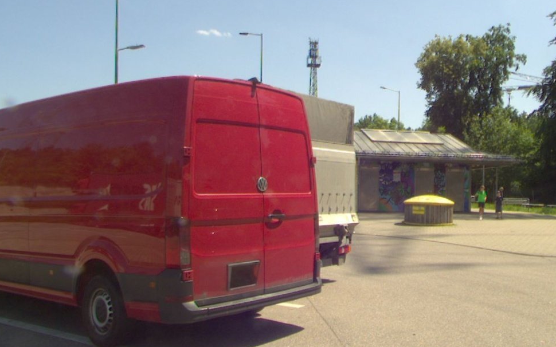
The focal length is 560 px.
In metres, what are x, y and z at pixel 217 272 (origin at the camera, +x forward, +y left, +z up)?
(5.17, 0.53, -0.86)

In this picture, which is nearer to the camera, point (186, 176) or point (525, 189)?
point (186, 176)

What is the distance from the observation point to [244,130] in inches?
217

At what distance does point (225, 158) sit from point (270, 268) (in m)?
1.15

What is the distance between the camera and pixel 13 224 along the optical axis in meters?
7.02

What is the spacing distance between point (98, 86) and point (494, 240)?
13173 mm

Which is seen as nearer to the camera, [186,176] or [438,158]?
[186,176]

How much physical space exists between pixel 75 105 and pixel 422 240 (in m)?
12.0

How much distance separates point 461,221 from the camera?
73.9ft

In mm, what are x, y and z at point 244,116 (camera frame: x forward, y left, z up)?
(5518, 306, 527)

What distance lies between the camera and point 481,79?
6087 cm

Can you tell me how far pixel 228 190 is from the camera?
17.5 feet

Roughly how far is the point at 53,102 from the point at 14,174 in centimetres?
102

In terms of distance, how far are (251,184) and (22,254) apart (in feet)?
10.1

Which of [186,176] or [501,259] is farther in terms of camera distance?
[501,259]

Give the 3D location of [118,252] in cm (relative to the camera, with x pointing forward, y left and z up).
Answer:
(552, 147, -72)

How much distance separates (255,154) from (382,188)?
2411 cm

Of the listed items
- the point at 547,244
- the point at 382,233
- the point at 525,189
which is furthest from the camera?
the point at 525,189

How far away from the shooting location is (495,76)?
199 feet

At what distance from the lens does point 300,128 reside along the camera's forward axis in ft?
20.1

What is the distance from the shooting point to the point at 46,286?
21.2ft

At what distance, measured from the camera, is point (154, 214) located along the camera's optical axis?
5186 mm

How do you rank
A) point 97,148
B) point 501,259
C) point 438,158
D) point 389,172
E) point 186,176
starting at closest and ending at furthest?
point 186,176 < point 97,148 < point 501,259 < point 438,158 < point 389,172
